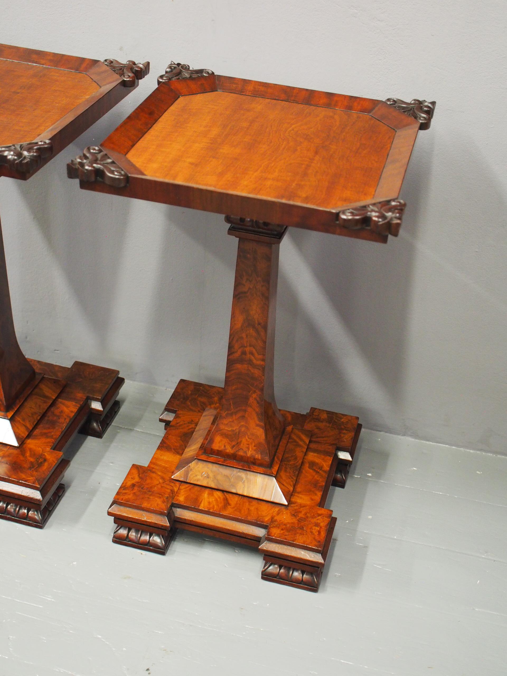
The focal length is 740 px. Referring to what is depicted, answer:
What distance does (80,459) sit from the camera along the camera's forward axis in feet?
6.66

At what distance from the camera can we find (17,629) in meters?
1.57

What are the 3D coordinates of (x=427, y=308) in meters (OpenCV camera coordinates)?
(0.47, -0.08, 2.01)

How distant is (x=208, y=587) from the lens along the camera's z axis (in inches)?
67.3

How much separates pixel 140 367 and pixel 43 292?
0.37 meters

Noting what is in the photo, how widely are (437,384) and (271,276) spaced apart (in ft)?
2.43

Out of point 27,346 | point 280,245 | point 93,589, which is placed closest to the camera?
point 93,589

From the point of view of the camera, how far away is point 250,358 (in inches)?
68.5

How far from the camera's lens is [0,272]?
5.91 ft

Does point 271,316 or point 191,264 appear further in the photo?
point 191,264

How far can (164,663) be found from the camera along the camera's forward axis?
1536 mm

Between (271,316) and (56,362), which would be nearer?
(271,316)

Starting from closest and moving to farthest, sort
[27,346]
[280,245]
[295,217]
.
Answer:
[295,217] < [280,245] < [27,346]

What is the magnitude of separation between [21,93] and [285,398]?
1139 millimetres

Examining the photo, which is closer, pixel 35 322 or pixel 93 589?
pixel 93 589

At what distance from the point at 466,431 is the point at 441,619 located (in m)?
0.65

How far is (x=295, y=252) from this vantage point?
199 centimetres

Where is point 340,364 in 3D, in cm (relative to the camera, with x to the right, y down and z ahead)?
(25, 8, 215)

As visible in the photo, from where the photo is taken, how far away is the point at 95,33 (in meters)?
1.86

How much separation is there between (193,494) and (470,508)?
0.76 meters

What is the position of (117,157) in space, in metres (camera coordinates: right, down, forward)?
(-0.25, -0.33, 1.36)

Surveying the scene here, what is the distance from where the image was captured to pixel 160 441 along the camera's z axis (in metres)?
2.05

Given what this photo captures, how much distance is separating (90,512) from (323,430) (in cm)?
66
